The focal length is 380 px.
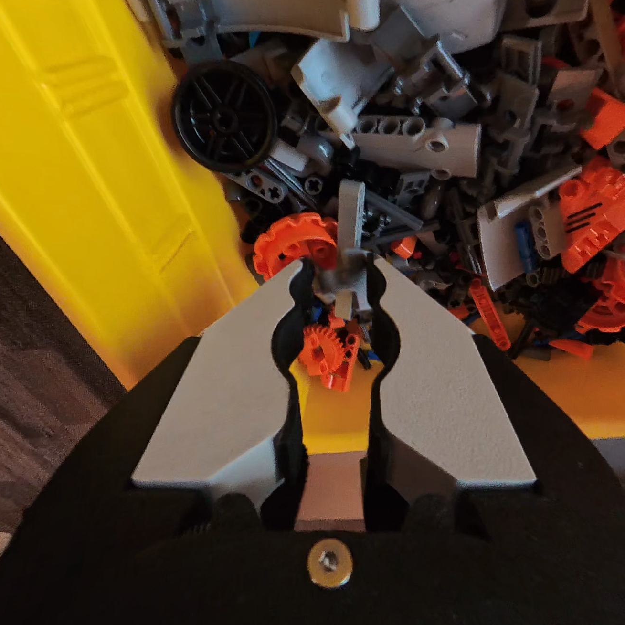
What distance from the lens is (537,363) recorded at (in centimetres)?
20.9

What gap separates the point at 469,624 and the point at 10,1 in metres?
0.13

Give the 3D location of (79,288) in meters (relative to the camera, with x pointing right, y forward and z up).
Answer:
(-0.054, 0.095, 0.006)

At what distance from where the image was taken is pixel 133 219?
0.11 meters

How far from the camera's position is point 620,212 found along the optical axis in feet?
0.41

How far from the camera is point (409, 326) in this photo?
9.6 centimetres

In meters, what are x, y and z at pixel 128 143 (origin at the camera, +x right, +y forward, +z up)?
(-0.051, 0.110, 0.048)

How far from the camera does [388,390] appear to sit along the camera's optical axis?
80 millimetres

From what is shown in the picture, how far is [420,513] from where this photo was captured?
59 millimetres

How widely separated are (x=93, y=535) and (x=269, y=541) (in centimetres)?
2.7

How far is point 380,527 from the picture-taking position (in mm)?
336

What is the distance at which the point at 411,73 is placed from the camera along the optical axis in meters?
0.10

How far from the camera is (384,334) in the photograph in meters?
0.10

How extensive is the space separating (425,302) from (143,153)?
9.3cm

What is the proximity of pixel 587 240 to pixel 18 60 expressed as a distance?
17.3 centimetres

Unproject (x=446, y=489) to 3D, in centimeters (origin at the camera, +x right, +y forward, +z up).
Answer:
(2.3, 6.3, -2.9)

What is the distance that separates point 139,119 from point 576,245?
15.4 cm
